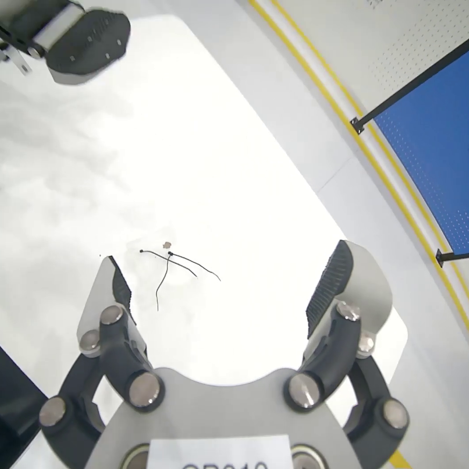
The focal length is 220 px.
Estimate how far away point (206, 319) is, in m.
0.346
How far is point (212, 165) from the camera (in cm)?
42.0
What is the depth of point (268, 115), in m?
1.417
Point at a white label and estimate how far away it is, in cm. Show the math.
Position in the image: (255, 451)
Edge pixels: (149, 452), (290, 452)
Apparent size = 290 - 149 = 141 px
Real size ≈ 3.1 cm
Depth = focal length × real size / apparent size = 220 × 3.1 / 141 = 4.8 cm
